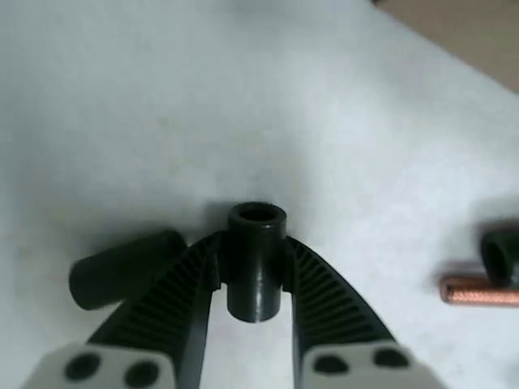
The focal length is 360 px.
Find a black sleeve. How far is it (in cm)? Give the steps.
Pixel: (257, 271)
Edge pixels: (250, 322), (256, 202)
Size in pixels = sqrt((256 - 250)^2 + (322 - 202)^2) = 120 px
True size: about 4.0 cm
Depth = focal length * true size / size in pixels = 360 * 4.0 / 120 = 12.0 cm
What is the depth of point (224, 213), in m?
0.114
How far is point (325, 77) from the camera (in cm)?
9.6
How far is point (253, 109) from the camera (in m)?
0.100
